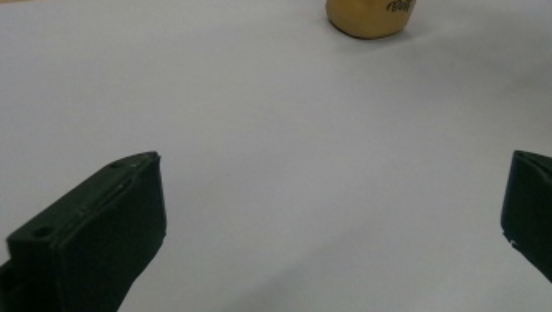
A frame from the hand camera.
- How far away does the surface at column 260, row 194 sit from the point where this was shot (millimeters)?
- Around 184 mm.
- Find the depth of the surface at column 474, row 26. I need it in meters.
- Around 0.366 m.
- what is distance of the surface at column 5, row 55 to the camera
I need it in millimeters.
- Around 255 mm.
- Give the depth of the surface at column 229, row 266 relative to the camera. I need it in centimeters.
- Around 15.5 cm.
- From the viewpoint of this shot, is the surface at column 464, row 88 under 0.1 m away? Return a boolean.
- False
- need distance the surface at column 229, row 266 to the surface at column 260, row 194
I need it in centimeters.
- Around 4.2 cm.
